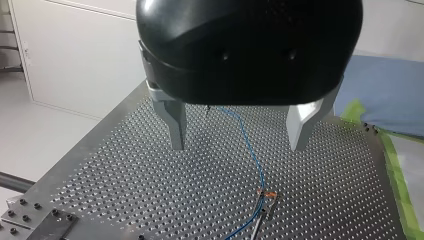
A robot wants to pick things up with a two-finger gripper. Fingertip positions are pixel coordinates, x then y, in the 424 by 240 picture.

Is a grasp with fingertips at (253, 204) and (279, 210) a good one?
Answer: Yes

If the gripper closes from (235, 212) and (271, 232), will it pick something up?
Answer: No

